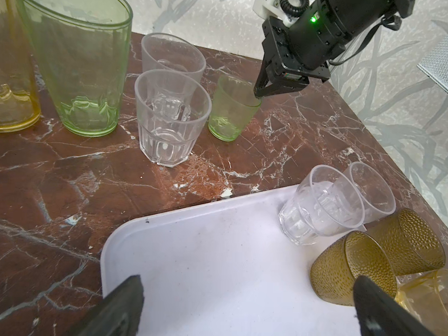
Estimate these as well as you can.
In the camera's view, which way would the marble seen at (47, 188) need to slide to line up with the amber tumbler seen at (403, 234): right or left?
Right.
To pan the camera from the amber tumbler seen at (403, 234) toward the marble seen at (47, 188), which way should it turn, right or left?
Left.
